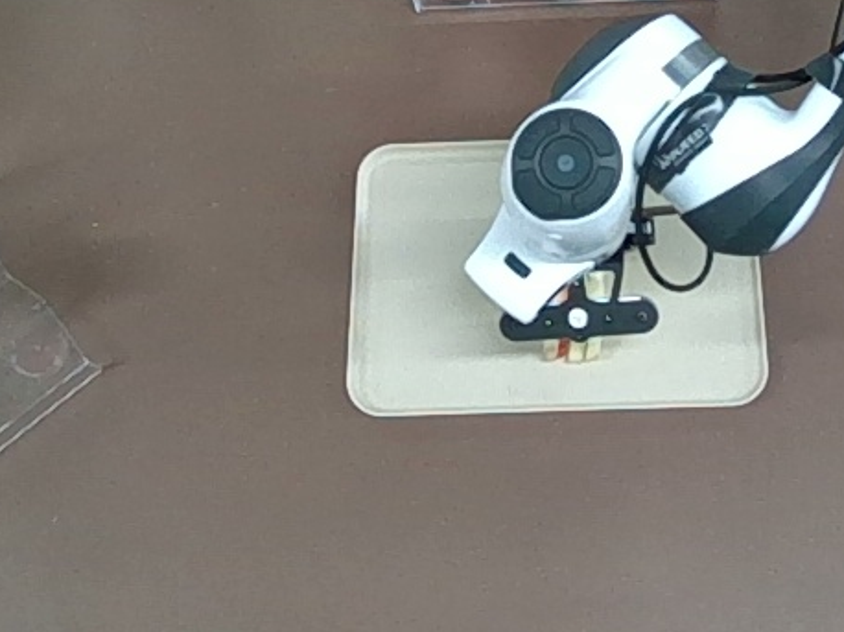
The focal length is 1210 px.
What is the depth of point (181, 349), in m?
1.11
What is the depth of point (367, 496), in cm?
105.4
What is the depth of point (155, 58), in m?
1.24
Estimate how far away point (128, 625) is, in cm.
101.9
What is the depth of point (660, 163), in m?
0.77
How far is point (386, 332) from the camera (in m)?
1.11
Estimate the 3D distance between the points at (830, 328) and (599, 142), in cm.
45.6
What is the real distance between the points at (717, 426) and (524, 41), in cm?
43.0
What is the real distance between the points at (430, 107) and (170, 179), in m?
0.26
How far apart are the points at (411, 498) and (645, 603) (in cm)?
21.9
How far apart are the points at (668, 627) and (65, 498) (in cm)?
53.6
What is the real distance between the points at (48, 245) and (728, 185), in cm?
72.4
